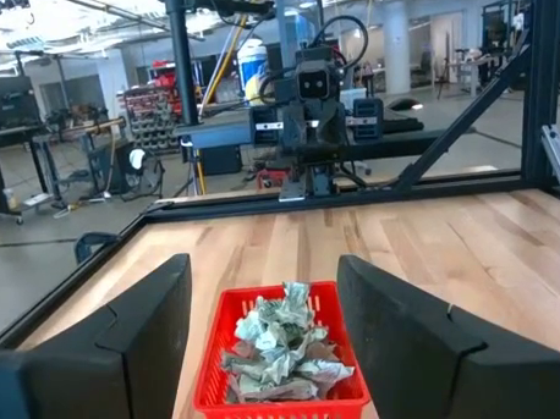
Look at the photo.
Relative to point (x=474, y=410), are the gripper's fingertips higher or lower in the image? Higher.
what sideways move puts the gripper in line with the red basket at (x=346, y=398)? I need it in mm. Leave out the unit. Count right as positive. +69
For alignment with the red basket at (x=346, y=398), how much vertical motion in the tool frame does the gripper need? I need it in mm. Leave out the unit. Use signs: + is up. -160
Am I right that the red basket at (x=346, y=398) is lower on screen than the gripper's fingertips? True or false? True.
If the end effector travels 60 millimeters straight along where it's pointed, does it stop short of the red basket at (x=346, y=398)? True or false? True.
